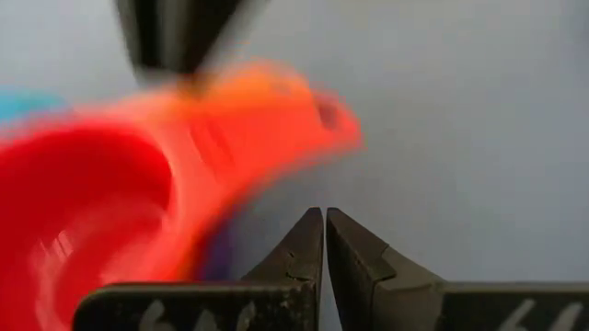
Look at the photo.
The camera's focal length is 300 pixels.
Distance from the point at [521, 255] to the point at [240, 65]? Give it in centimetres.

17.5 cm

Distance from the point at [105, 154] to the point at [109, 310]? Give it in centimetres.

6.9 cm

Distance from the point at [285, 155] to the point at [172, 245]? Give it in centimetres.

3.8 cm

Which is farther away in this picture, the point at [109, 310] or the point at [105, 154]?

the point at [105, 154]

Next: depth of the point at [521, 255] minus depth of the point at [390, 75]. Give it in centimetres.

-5.5 cm

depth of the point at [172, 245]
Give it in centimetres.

7.3 cm

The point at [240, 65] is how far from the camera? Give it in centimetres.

18.4 cm

